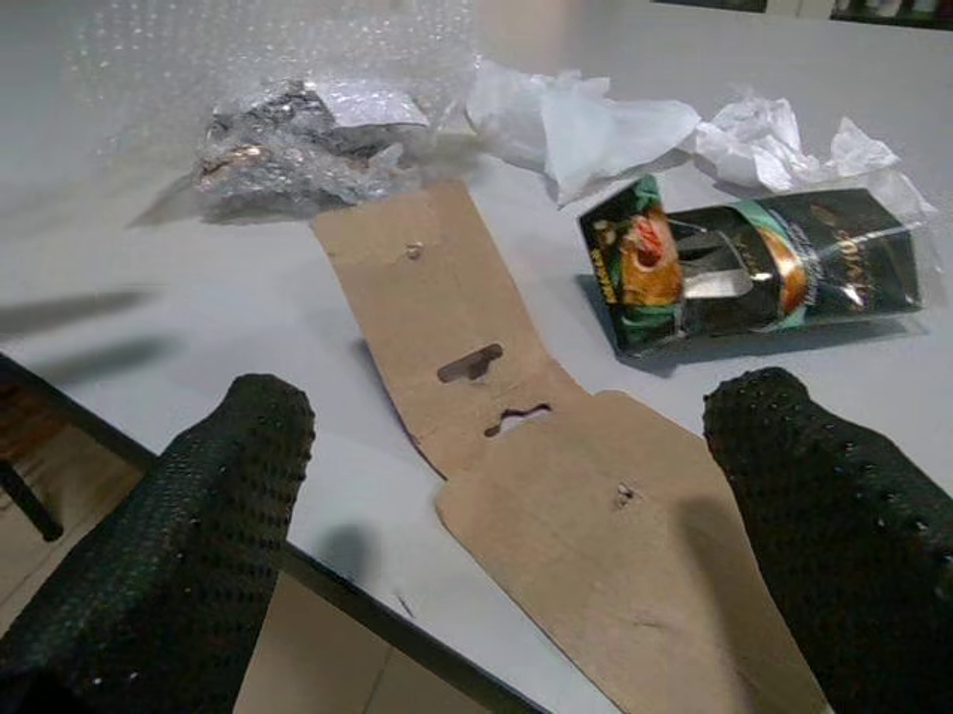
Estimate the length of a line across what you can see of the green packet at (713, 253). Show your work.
Real size ≈ 9.7 cm
Endpoints: (595, 272), (903, 224)
Size in pixels = √((903 - 595)² + (272 - 224)²) = 312 px
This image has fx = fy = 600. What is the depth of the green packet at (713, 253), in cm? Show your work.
Distance from the camera = focal length × real size / size in pixels = 600 × 9.7 / 312 = 18.7 cm
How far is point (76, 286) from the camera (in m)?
0.209
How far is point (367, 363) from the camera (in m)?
0.178
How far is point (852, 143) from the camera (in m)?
0.248
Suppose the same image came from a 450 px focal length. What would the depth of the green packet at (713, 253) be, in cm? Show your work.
Distance from the camera = focal length × real size / size in pixels = 450 × 9.7 / 312 = 14.0 cm
